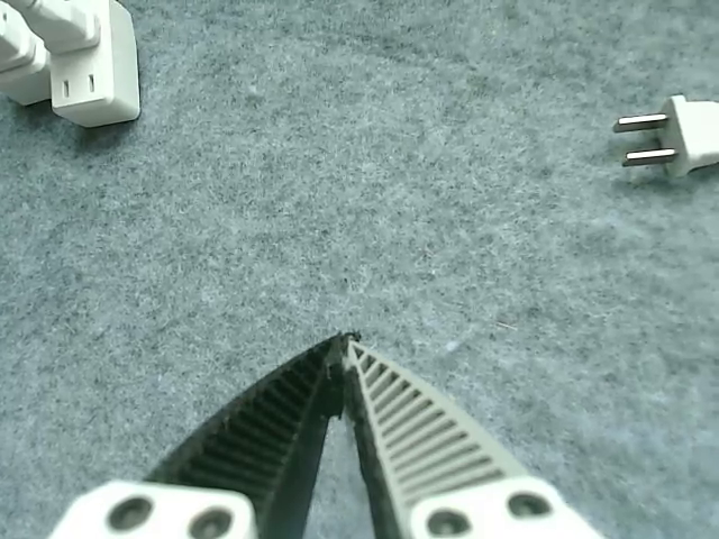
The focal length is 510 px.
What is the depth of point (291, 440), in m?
0.097
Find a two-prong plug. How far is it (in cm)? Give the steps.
Position in the image: (674, 134)
Edges: (666, 102), (666, 171)
Size in pixels = 171 - 102 = 69 px
True size: about 2.1 cm
Distance = focal length * true size / size in pixels = 510 * 2.1 / 69 = 15.5 cm
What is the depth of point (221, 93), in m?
0.211
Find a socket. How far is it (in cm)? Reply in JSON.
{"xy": [96, 73], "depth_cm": 20.2}
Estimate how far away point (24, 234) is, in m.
0.217
